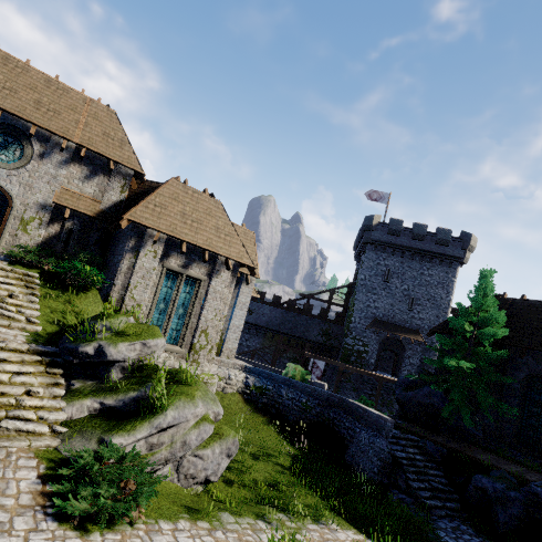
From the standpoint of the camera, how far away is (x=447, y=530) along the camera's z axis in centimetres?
1286

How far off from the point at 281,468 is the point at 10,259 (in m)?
13.7

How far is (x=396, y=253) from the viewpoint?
136ft

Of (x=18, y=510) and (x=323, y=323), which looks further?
(x=323, y=323)

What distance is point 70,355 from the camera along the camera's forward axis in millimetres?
9688

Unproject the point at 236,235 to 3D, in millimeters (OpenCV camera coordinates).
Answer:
(-1924, -1938, 19124)

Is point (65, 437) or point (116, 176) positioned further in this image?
point (116, 176)

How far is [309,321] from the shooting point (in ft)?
140

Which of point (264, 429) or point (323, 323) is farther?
point (323, 323)

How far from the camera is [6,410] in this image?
310 inches

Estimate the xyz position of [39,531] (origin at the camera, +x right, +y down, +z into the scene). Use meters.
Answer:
(-3.99, 4.48, 5.76)

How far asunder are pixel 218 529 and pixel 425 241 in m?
38.6

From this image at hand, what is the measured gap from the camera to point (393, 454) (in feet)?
51.9

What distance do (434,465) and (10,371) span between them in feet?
55.5

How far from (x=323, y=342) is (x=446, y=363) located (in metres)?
22.8

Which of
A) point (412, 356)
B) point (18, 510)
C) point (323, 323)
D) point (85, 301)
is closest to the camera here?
point (18, 510)

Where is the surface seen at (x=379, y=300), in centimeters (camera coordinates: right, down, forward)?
(1204, 330, 4057)

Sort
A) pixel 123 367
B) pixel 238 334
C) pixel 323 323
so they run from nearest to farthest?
pixel 123 367, pixel 238 334, pixel 323 323

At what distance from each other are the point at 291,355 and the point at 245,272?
23381 millimetres

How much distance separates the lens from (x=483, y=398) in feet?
64.6

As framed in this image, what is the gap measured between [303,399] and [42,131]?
18.5m

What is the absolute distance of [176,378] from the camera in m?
10.5

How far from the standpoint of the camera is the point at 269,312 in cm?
4299
